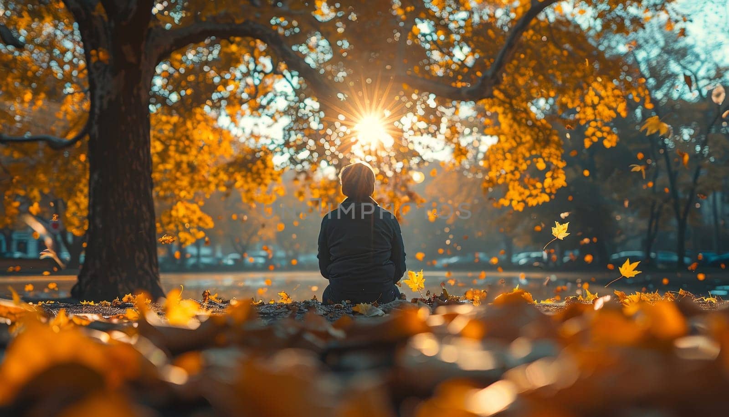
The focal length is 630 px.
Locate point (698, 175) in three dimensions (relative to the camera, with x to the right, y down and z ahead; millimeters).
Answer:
(16621, -1645, 31156)

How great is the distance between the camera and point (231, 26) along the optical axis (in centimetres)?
934

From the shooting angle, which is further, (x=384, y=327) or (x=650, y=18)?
(x=650, y=18)

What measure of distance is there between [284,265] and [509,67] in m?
58.7

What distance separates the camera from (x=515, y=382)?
0.77 meters

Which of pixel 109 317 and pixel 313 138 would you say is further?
pixel 313 138

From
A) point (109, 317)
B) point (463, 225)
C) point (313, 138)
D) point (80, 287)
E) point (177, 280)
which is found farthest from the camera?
point (463, 225)

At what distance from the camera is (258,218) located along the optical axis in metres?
55.6

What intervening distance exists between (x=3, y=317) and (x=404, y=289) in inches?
1106

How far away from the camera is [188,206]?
57.1 feet

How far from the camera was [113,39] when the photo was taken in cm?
916

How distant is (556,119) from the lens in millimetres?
12164

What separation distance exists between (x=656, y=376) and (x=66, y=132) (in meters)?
16.1

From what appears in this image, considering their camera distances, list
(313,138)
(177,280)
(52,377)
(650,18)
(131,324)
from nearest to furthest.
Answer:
(52,377), (131,324), (650,18), (313,138), (177,280)

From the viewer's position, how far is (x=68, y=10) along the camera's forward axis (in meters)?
9.77

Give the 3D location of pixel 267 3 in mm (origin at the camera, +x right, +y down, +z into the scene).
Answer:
(-1683, -3552, 10875)

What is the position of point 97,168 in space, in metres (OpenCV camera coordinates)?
(-3.80, -0.58, 8.92)

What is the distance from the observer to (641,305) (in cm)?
142

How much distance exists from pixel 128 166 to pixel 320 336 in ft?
26.9

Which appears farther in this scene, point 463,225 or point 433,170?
point 463,225

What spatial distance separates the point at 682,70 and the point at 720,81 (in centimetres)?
223

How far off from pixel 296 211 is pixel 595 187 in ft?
92.9

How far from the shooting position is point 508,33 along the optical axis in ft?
42.0
